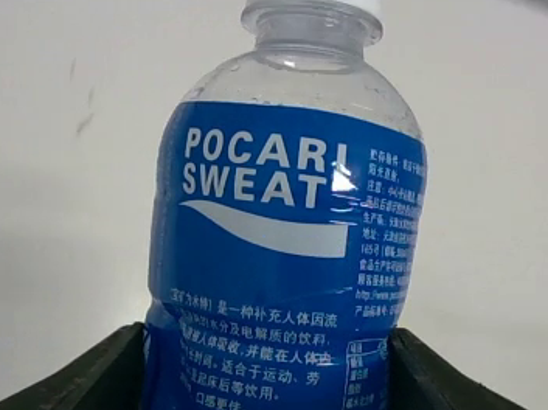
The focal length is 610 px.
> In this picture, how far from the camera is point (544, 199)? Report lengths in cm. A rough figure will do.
56
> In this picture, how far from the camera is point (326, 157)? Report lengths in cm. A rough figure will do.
12
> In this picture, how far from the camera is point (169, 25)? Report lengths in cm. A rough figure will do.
46
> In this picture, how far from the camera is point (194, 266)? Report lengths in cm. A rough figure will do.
12
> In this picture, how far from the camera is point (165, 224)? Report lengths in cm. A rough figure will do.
13
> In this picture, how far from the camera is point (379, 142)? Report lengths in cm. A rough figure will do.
12
